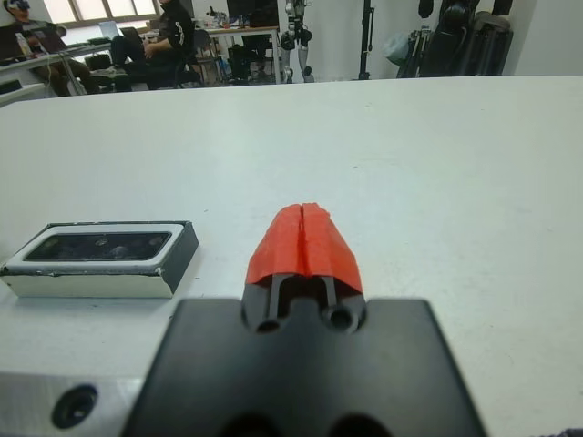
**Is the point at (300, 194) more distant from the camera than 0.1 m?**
yes

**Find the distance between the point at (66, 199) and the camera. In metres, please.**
0.254 m

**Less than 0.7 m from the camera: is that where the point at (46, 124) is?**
yes

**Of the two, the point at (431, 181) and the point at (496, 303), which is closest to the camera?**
the point at (496, 303)

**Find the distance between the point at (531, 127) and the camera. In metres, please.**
0.323 m

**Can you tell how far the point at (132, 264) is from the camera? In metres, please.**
0.148 m

